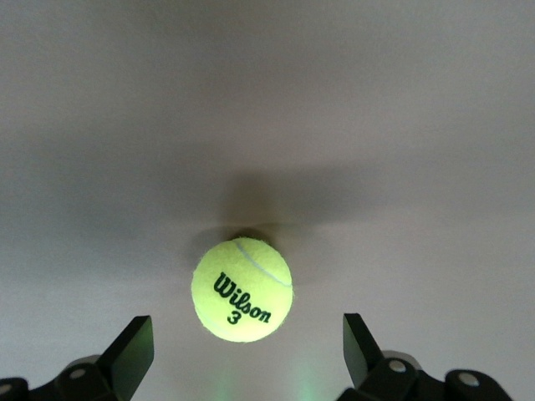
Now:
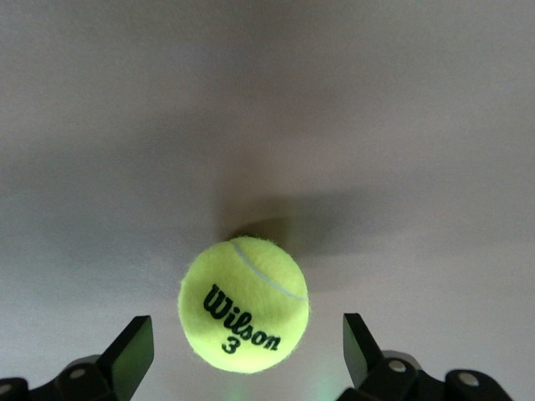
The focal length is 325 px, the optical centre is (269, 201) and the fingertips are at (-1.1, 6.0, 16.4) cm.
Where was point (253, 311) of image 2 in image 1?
[251, 292]
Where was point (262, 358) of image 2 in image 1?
[257, 329]
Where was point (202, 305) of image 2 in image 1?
[212, 287]
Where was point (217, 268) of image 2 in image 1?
[224, 260]
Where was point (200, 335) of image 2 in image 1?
[209, 310]
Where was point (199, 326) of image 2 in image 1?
[209, 303]
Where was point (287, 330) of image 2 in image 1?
[276, 307]
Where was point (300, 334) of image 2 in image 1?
[286, 311]
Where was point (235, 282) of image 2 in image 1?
[238, 271]
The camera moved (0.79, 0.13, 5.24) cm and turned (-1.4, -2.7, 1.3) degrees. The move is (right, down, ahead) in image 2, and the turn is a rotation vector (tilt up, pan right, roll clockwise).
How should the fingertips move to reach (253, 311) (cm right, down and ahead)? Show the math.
In image 1: (251, 292)
Lens distortion: small
With the camera's turn undone = (251, 292) rotated by (1.4, 2.7, -1.3) degrees = (268, 284)
Shift in y = 284 - 311 = -27 px
Pixels from centre = 284 - 201 = 83 px
Depth = (focal length * move down - pixels from centre * move ahead) / shift = (325 * 0.13 - 83 * 5.24) / (-27) = (42.25 - 434.92) / (-27) = -392.67 / (-27) = 14.5 cm
Right of the camera = (x - centre x) * depth / focal length = (253 - 269) * 14.5 / 325 = -0.7 cm
Down from the camera = (y - centre y) * depth / focal length = (311 - 201) * 14.5 / 325 = 4.9 cm
Offset = (right, down, depth) - fingertips = (-0.7, 4.9, 14.5) - (-1.1, 6.0, 16.4) = (0.4, -1.1, -1.9) cm
Would the fingertips close on that exact spot? maybe
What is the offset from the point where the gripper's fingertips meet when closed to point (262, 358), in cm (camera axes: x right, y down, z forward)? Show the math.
In image 1: (257, 329)
Lens distortion: small
With the camera's turn undone = (257, 329) rotated by (1.4, 2.7, -1.3) degrees = (275, 320)
Shift in y = 320 - 358 = -38 px
Pixels from centre = 320 - 201 = 119 px
Depth = (focal length * move down - pixels from centre * move ahead) / shift = (325 * 0.13 - 119 * 5.24) / (-38) = (42.25 - 623.56) / (-38) = -581.31 / (-38) = 15.3 cm
Right of the camera = (x - centre x) * depth / focal length = (262 - 269) * 15.3 / 325 = -0.3 cm
Down from the camera = (y - centre y) * depth / focal length = (358 - 201) * 15.3 / 325 = 7.4 cm
Offset = (right, down, depth) - fingertips = (-0.3, 7.4, 15.3) - (-1.1, 6.0, 16.4) = (0.8, 1.4, -1.1) cm
Would the fingertips close on that exact spot? maybe
